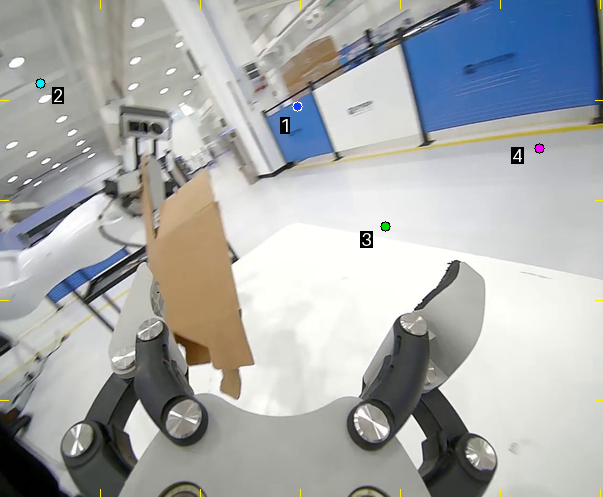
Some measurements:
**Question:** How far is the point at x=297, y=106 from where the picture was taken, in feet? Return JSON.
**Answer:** {"result_ft": 12.3}

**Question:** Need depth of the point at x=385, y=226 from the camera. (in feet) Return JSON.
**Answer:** {"result_ft": 6.2}

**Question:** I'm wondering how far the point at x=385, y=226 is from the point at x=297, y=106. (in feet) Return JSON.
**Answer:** {"result_ft": 9.1}

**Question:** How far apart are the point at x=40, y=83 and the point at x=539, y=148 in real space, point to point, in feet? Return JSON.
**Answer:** {"result_ft": 21.7}

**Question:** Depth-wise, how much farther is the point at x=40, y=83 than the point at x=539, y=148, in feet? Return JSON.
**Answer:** {"result_ft": 5.9}

